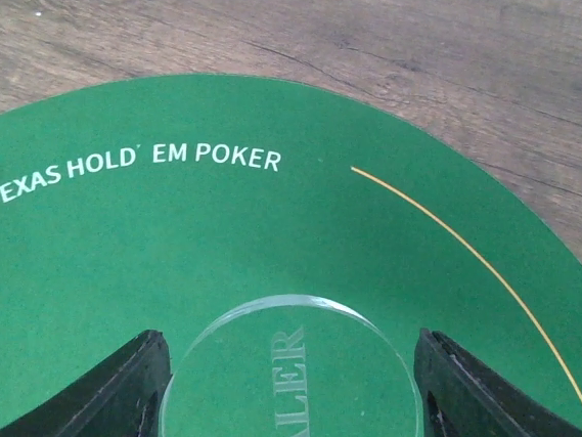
(1) From where this photo was taken, how far away is the spot at (445, 346)? (in cm) Answer in a sentence.
Solution: Along the camera's viewing axis, the spot at (445, 346) is 8.5 centimeters out.
(2) Give me the direct distance from the spot at (49, 45) to the spot at (445, 346). (in cm) Answer in a sentence.
Solution: The direct distance between the spot at (49, 45) and the spot at (445, 346) works out to 27.4 centimeters.
(3) Roughly how far is the spot at (118, 265) from the spot at (529, 64) in the actual scene? (in cm) Answer in a sentence.
Solution: A string stretched from the spot at (118, 265) to the spot at (529, 64) would measure 25.3 centimeters.
(4) In this image, is the spot at (459, 161) over 14 centimeters away from the camera? (Y/N)
Solution: Y
(5) Estimate the camera's range to the spot at (118, 265). (in cm) Answer in a sentence.
Solution: From the viewpoint of this photo, the spot at (118, 265) is 20.6 centimeters away.
